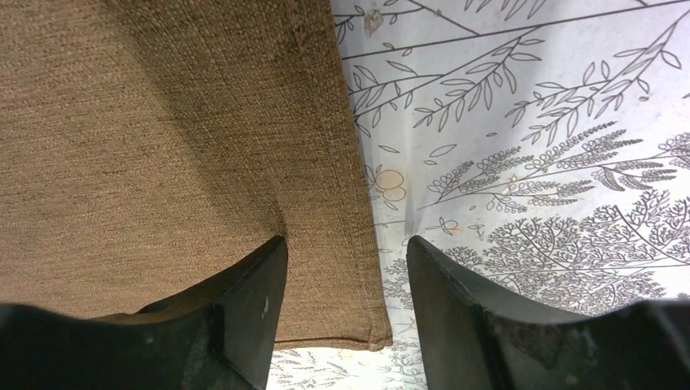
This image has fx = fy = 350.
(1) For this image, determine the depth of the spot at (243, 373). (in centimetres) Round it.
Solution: around 9 centimetres
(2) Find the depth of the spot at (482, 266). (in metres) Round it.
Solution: around 0.17 metres
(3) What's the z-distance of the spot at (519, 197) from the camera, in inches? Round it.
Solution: around 5 inches
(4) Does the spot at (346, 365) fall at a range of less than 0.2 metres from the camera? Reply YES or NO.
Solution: NO
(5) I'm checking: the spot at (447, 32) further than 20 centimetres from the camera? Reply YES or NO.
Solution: NO
